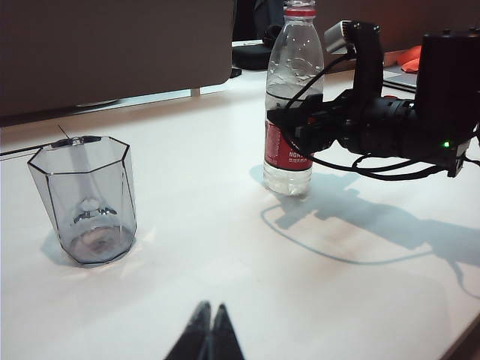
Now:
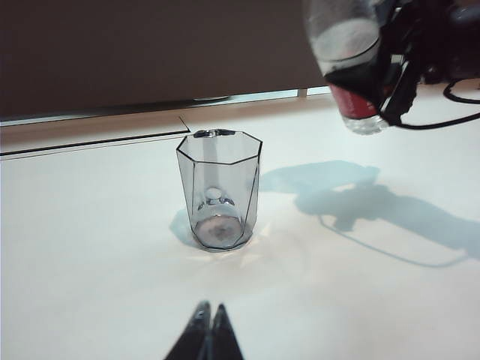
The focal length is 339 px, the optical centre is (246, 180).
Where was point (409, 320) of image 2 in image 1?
[284, 299]
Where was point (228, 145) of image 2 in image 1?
[96, 152]
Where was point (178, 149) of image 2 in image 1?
[30, 163]
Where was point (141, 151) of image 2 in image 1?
[11, 168]
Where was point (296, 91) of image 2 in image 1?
[189, 91]
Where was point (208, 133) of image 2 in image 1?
[70, 141]
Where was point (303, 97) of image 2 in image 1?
[196, 97]
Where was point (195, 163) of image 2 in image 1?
[48, 175]
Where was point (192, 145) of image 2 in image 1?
[51, 156]
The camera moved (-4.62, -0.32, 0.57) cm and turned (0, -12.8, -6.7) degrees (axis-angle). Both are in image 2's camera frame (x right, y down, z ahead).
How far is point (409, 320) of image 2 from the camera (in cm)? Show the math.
In image 1: (284, 299)
Lens distortion: small
Corrected for the turn = (284, 299) rotated by (0, 12.8, 6.7) degrees = (349, 313)
Shift in x = 349 - 409 = -60 px
Pixels from centre = 349 - 246 = 103 px
Depth = (focal length * move right - pixels from centre * move ahead) / shift = (339 * (-4.62) - 103 * 0.57) / (-60) = (-1566.18 - 58.71) / (-60) = -1624.89 / (-60) = 27.1 cm
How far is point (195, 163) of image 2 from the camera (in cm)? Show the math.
In image 1: (48, 175)
Lens distortion: small
Corrected for the turn = (48, 175) rotated by (0, 12.8, 6.7) degrees = (141, 159)
Shift in x = 141 - 195 = -54 px
Pixels from centre = 141 - 246 = -105 px
Depth = (focal length * move right - pixels from centre * move ahead) / shift = (339 * (-4.62) - (-105) * 0.57) / (-54) = (-1566.18 - (-59.85)) / (-54) = -1506.33 / (-54) = 27.9 cm
